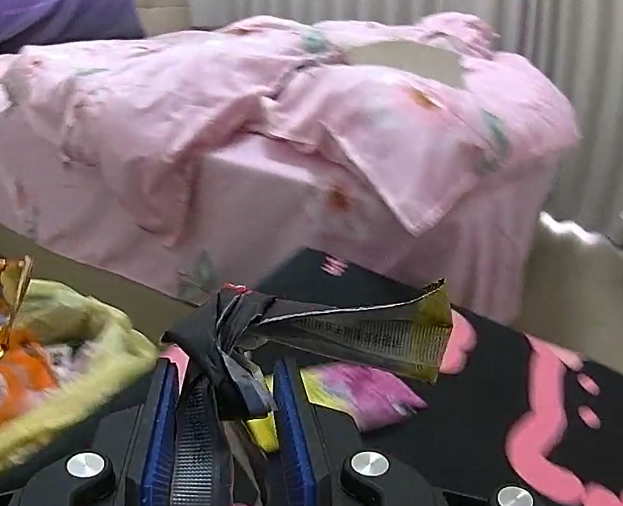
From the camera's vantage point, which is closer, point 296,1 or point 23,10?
point 23,10

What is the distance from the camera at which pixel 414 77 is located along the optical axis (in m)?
0.550

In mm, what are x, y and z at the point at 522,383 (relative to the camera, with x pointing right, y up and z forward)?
(194, -115, 399)

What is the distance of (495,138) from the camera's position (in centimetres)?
53.5

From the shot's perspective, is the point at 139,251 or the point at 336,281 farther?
the point at 139,251

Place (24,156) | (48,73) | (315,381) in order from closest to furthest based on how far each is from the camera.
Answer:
(315,381) < (48,73) < (24,156)

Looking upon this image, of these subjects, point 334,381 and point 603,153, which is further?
point 603,153

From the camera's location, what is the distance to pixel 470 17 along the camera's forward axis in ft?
5.436

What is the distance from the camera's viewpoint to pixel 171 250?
2.529 feet

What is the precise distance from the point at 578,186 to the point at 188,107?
1.904 m

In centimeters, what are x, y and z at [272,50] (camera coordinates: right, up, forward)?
(-5.2, 31.4, 70.7)

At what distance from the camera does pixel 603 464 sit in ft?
1.059

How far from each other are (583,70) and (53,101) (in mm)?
2005

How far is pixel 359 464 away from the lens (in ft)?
0.266

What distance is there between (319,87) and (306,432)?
58.6 centimetres

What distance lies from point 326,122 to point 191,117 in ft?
0.711

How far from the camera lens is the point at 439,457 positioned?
1.055 ft

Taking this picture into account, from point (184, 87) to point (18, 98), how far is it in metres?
0.489

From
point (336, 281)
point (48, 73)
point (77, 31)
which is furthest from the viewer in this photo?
point (77, 31)

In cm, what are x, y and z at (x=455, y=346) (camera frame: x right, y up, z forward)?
(13.6, -8.5, 43.1)

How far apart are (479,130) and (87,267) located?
2.752 ft

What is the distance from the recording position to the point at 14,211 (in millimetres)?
1123

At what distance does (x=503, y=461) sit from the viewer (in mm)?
323
